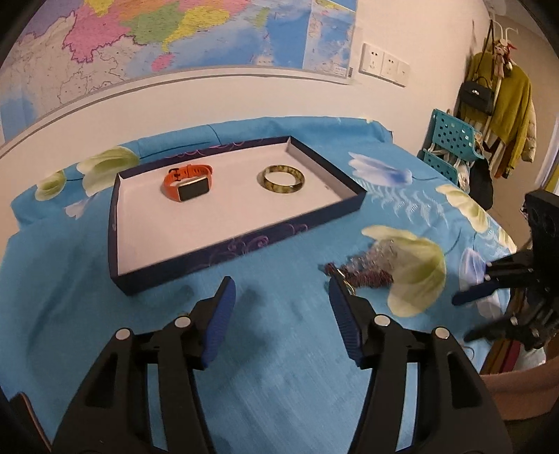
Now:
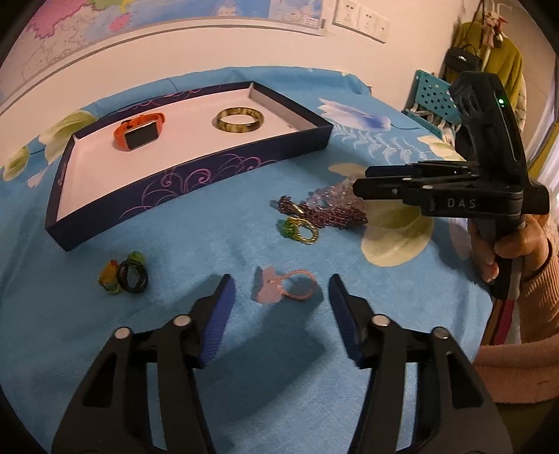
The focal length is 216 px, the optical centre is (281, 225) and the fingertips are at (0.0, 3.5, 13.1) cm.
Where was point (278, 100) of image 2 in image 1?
[315, 159]
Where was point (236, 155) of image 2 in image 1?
[290, 224]
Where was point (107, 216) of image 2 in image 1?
[174, 272]
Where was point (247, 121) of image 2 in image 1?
[291, 181]
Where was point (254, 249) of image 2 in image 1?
[308, 306]
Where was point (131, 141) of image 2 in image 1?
[183, 194]
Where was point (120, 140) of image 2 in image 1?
[171, 190]
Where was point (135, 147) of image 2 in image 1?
[187, 199]
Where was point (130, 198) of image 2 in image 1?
[198, 259]
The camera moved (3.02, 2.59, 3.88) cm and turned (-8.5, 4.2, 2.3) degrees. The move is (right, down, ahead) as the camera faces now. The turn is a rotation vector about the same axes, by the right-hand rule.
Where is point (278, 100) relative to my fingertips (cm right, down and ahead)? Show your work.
In image 1: (315, 159)
Lens distortion: too large to triangulate
Depth ~ 26.8 cm
Right of the camera ~ -0.4 cm
Down from the camera ~ -17.6 cm
From the fingertips = (right, down, depth) - fingertips = (-0.4, -17.6, 26.8) - (0.0, 3.5, 13.1) = (-0.4, -21.1, 13.7) cm
Would the fingertips close on that exact spot? no
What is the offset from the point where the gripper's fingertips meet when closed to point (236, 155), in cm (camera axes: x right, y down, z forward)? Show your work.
In image 1: (290, 224)
Lens distortion: too large to triangulate
Depth ~ 17.0 cm
Right of the camera ~ -3.7 cm
Down from the camera ~ -5.8 cm
From the fingertips = (right, down, depth) - fingertips = (-3.7, -5.8, 17.0) - (0.0, 3.5, 13.1) = (-3.7, -9.3, 3.9) cm
Would the fingertips close on that exact spot? no
